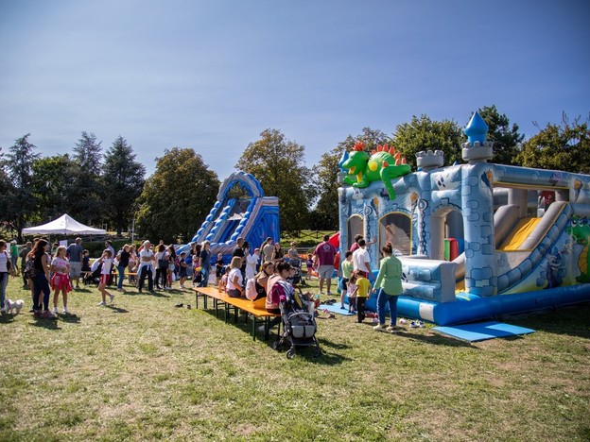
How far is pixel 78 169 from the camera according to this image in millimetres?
39665

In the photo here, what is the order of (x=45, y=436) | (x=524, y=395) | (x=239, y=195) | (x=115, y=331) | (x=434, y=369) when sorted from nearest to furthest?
1. (x=45, y=436)
2. (x=524, y=395)
3. (x=434, y=369)
4. (x=115, y=331)
5. (x=239, y=195)

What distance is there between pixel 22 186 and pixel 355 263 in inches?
1481

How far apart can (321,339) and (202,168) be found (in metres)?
30.2

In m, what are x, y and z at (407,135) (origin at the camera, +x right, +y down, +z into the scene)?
(8.59, -6.51, 32.63)

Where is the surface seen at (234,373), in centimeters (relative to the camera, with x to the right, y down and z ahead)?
(-75, 190, 529)

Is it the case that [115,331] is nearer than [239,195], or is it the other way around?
[115,331]

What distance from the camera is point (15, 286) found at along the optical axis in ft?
43.0

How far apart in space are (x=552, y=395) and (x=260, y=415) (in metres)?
3.21

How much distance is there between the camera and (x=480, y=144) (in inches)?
347

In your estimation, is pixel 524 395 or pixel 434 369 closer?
pixel 524 395

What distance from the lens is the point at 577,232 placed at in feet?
34.1

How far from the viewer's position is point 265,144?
3479 centimetres

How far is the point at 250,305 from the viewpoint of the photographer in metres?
7.23

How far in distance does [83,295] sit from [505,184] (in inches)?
438

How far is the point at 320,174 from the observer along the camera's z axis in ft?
122

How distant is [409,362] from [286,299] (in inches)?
75.3

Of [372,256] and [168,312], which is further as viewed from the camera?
[372,256]

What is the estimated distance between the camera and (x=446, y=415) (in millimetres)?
4190

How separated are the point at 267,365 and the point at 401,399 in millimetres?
1884

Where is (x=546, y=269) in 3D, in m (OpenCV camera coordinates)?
(5.57, 1.08, 9.60)

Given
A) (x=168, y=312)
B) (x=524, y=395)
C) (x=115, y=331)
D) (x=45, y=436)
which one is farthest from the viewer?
(x=168, y=312)

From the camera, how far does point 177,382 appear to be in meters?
4.97
